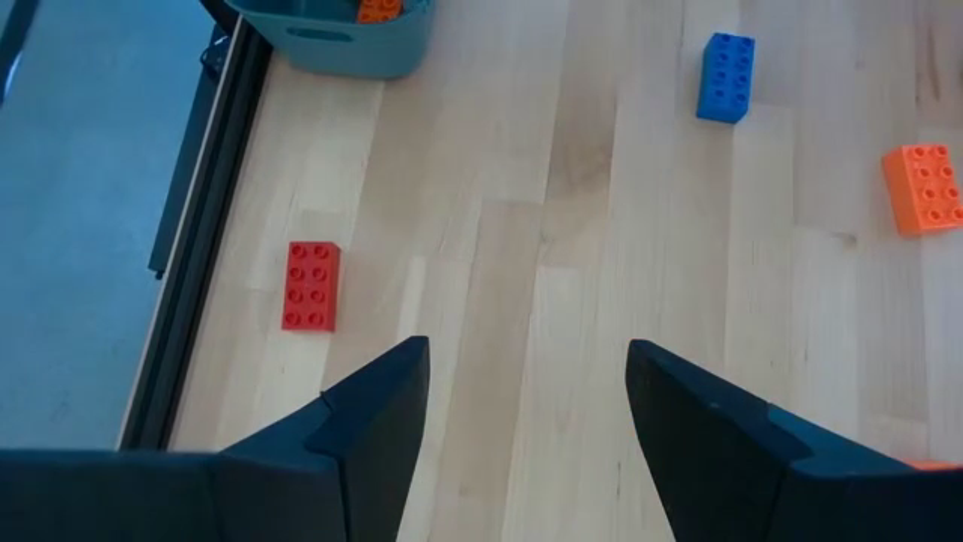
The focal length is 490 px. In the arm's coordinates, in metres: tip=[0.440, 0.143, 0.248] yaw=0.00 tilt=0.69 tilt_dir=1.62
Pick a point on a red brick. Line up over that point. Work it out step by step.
Red brick: pixel (313, 283)
Spot straight below the gripper: (518, 420)
Gap right in the picture ≈ -0.143 m
Gap up in the picture ≈ 0.093 m
Picture right, in the arm's axes = (cos(yaw), sin(yaw)) = (cos(0.00), sin(0.00)) = (1.000, 0.000)
Picture up, in the arm's axes = (-sin(yaw), cos(yaw)) = (0.000, 1.000)
Move = gap right × picture right + gap up × picture up = -0.143 × (1.000, 0.000) + 0.093 × (0.000, 1.000) = (-0.143, 0.093) m
Target = tip + move = (0.440, 0.143) + (-0.143, 0.093) = (0.297, 0.236) m
Distance to move = √((-0.143)² + 0.093²) = 0.171 m
Already lined up (within 0.02 m)? 0.171 ≥ 0.02, so no
